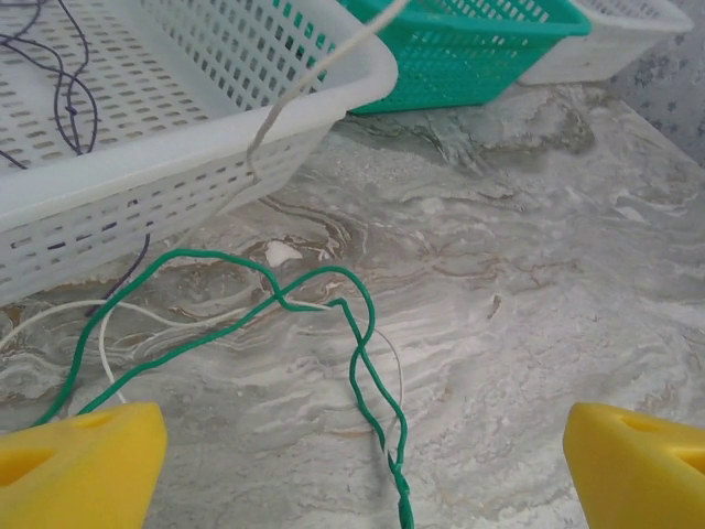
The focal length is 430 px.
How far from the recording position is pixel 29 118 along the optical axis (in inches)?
9.89

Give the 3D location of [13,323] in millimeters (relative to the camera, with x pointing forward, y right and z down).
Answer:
(194, -156, 26)

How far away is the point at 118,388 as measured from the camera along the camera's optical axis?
192 mm

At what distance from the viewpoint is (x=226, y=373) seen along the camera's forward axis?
21.2 centimetres

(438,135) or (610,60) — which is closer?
(438,135)

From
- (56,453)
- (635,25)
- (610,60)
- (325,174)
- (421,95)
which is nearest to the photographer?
(56,453)

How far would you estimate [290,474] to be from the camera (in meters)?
0.196

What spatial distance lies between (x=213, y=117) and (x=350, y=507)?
25.9cm

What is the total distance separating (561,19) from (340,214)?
0.299m

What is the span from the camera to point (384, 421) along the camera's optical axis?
0.736 feet

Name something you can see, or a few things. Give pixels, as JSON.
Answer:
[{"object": "green cable", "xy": [371, 324]}]

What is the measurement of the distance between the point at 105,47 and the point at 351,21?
0.195 metres

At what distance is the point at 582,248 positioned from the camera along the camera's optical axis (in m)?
0.367

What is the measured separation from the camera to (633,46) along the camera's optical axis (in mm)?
509

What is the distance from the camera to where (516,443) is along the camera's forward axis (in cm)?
24.2

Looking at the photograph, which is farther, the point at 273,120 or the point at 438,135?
the point at 438,135

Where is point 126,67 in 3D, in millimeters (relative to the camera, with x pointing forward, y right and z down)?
(303, -164, -140)

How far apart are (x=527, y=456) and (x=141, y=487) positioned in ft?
0.704
